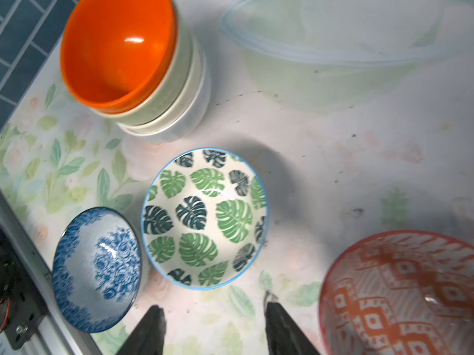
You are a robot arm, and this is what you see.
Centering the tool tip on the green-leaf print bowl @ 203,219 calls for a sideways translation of 0.7 centimetres left.
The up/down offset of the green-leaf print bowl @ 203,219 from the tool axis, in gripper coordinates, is 4.4 centimetres down.
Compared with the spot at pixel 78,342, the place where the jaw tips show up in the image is higher.
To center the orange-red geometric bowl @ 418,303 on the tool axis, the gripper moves 16.6 centimetres right and 6.1 centimetres down.
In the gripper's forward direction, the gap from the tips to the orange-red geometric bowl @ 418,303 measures 5.1 centimetres.
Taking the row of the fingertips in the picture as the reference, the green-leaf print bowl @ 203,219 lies above it.
